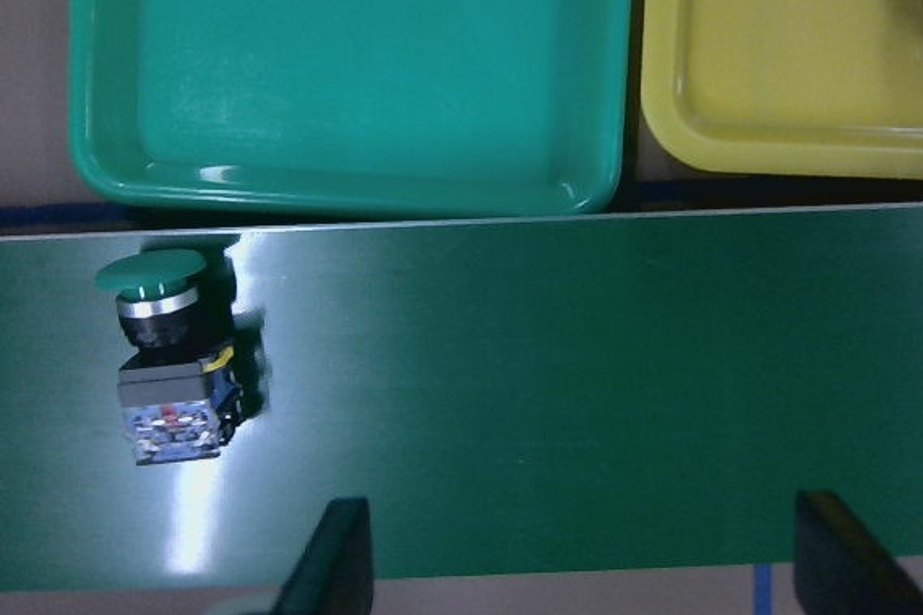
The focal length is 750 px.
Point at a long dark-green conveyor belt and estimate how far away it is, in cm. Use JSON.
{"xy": [589, 391], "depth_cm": 30.9}
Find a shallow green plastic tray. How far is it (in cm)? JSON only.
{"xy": [383, 34], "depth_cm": 36.0}
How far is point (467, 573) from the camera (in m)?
0.314
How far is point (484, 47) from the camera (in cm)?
36.1
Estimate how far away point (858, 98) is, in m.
0.366
